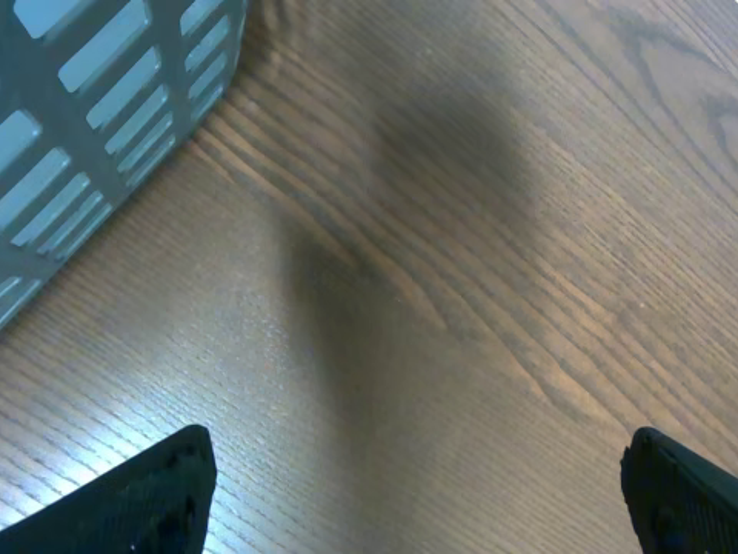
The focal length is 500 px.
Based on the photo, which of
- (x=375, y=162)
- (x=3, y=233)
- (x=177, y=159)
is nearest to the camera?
(x=3, y=233)

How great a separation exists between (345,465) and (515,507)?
0.100 metres

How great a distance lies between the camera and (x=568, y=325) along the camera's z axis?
293 mm

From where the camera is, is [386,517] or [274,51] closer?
[386,517]

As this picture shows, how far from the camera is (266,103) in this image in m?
0.274

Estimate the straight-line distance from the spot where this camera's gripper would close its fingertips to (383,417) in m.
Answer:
0.171

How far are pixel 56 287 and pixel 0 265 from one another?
9.8 cm

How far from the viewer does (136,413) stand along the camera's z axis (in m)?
0.239

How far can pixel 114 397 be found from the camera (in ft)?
0.780

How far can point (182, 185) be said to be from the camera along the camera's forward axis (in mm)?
258

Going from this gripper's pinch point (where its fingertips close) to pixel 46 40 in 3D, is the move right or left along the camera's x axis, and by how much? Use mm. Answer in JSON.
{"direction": "left", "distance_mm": 68}

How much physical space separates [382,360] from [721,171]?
0.939 ft

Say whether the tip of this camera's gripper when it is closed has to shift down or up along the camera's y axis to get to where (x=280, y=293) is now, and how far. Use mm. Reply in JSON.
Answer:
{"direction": "up", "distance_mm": 26}

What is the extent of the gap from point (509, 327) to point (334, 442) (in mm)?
117

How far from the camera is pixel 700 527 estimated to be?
0.215ft

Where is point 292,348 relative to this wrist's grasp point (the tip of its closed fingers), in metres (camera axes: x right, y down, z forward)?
(-0.046, 0.002, 0.163)

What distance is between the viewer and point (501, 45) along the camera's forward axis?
1.027 ft

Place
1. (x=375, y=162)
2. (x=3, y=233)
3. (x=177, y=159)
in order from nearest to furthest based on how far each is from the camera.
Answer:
(x=3, y=233) < (x=177, y=159) < (x=375, y=162)

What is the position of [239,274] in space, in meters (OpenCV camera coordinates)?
(-0.064, -0.001, 0.257)

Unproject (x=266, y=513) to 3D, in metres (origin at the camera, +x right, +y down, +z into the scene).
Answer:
(-0.048, 0.113, 0.243)

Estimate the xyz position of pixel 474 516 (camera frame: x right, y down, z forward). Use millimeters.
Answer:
(57, 129, 264)

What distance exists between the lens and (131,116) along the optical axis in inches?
6.04

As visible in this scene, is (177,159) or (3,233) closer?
(3,233)

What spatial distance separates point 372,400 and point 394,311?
0.158ft

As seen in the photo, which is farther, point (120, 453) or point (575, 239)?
point (575, 239)

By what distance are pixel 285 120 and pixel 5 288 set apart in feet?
0.510

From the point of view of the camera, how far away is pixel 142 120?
16.4 cm
